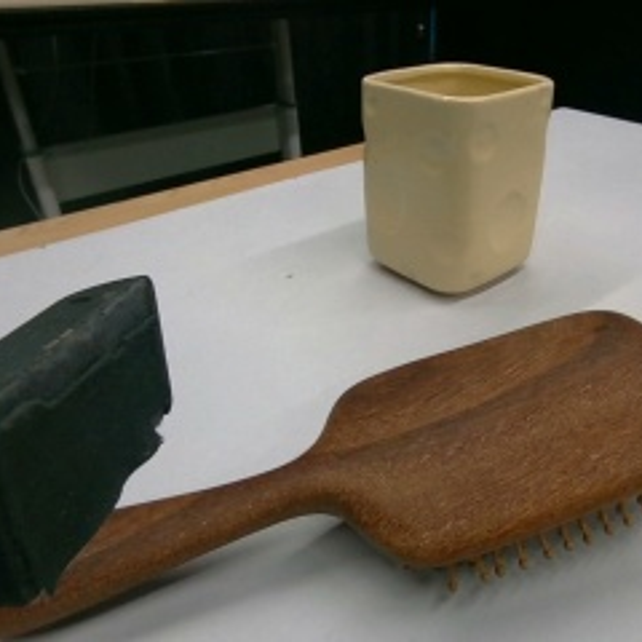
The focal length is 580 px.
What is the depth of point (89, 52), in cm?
158.3
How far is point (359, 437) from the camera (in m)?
0.185
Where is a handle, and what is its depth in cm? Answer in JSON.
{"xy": [159, 533], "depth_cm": 16.8}
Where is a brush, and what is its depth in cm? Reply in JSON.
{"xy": [520, 442], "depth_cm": 17.6}
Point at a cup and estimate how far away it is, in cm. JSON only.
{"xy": [453, 113], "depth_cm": 27.2}
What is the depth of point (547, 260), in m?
0.374
